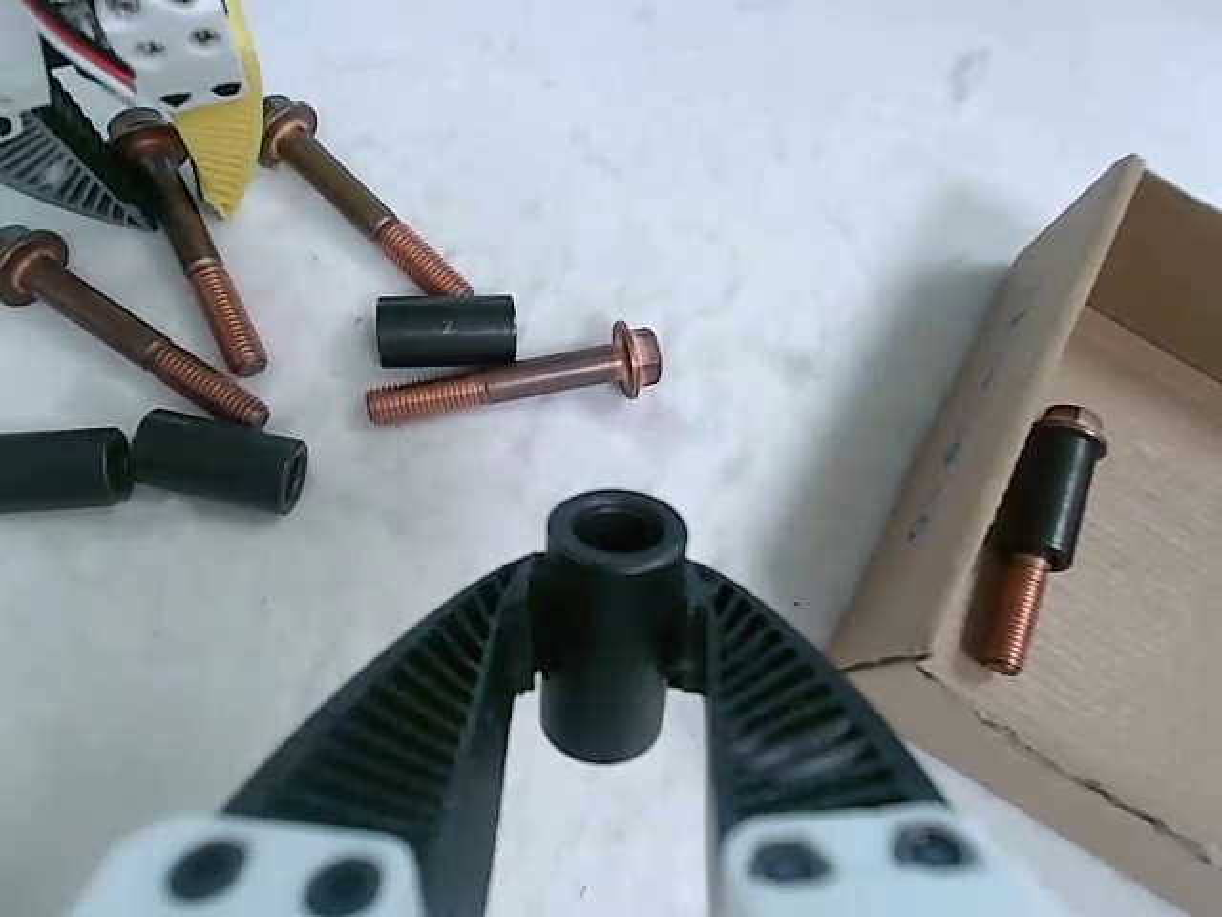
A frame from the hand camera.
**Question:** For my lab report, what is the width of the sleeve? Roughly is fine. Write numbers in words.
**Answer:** Two centimetres

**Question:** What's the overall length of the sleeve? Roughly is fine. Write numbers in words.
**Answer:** Four centimetres

